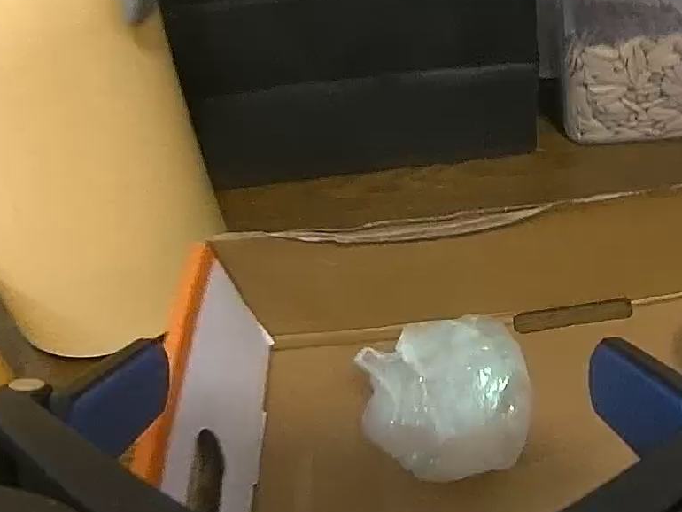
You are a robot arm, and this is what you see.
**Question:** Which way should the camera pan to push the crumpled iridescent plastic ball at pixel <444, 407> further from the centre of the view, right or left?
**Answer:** left

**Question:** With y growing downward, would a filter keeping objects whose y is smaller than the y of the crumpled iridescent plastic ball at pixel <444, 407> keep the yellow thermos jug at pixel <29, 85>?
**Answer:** yes

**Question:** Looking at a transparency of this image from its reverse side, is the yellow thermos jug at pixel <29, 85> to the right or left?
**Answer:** right

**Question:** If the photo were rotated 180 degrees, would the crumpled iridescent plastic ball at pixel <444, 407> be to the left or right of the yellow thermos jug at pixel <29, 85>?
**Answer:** left

